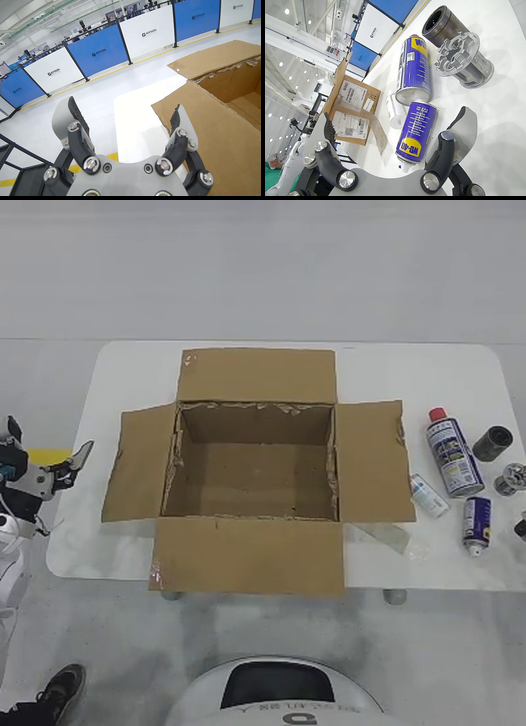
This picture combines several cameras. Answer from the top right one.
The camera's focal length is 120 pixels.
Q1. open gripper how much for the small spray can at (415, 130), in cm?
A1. 4.4 cm.

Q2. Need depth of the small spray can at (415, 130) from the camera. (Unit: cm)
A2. 17.9 cm.

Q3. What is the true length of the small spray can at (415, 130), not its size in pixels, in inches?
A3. 4.9 in.

